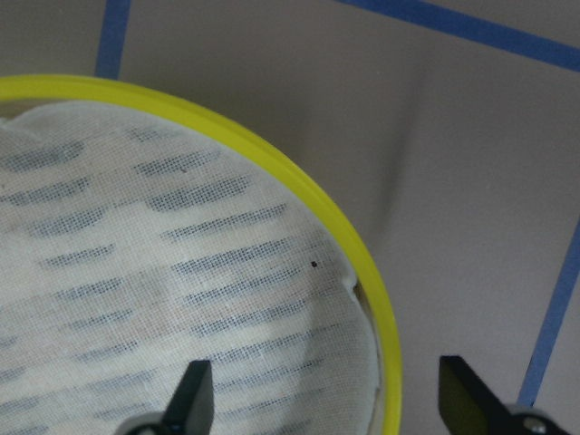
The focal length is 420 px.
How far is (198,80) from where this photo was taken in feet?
0.593

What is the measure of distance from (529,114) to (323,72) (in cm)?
9.7

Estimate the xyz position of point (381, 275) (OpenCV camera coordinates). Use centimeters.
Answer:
(4.1, 2.9, 20.1)

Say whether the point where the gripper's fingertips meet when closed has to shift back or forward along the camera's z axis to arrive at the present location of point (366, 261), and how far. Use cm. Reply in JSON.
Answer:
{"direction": "back", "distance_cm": 2.2}

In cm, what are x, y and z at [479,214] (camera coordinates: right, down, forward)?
(8.7, 0.0, 19.8)

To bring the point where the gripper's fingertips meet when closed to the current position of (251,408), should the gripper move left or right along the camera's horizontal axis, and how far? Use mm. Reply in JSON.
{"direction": "left", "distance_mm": 30}

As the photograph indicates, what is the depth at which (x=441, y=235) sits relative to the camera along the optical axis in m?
0.199

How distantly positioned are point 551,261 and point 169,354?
7.25 inches

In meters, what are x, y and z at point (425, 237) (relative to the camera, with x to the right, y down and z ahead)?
(0.062, 0.011, 0.199)

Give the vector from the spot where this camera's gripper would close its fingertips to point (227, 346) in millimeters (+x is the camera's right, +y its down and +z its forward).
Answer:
(-39, -4, 17)

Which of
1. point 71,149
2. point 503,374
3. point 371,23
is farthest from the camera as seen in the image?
point 503,374

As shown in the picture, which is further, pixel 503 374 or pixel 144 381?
pixel 503 374

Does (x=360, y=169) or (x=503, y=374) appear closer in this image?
(x=360, y=169)

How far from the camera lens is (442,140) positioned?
19.1 centimetres

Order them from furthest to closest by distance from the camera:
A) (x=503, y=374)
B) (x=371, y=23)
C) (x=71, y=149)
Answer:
(x=503, y=374)
(x=371, y=23)
(x=71, y=149)

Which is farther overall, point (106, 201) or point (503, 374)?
point (503, 374)

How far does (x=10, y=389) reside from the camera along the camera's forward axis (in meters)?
0.175

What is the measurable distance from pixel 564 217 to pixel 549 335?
61 mm

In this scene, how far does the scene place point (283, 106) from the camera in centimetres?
18.4

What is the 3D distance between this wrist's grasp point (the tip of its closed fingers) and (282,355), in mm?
25

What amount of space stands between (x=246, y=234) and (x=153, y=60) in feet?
0.278

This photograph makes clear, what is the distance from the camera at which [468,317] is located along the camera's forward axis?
0.207m

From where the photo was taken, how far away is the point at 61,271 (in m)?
0.168

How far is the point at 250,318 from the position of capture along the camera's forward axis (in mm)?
175

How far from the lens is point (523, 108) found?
0.626ft

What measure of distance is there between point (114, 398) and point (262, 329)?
7.0 cm

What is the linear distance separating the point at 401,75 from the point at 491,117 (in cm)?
4.6
